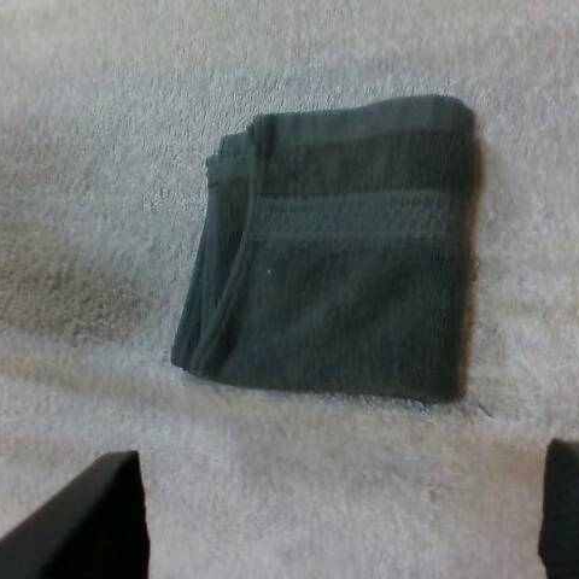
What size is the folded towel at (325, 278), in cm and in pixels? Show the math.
Actual size: about 16.9 cm
Opposite edges: (317, 392), (339, 110)
Size in the image = sqrt((339 - 317)^2 + (392 - 110)^2) = 283 px
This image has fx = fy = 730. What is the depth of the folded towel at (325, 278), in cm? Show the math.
Depth = focal length * actual size / size in the image = 730 * 16.9 / 283 = 43.6 cm
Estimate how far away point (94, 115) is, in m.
0.525
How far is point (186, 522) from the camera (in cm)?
40.8
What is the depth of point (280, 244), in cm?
43.0
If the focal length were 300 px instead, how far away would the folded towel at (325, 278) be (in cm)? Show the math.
Depth = focal length * actual size / size in the image = 300 * 16.9 / 283 = 17.9 cm
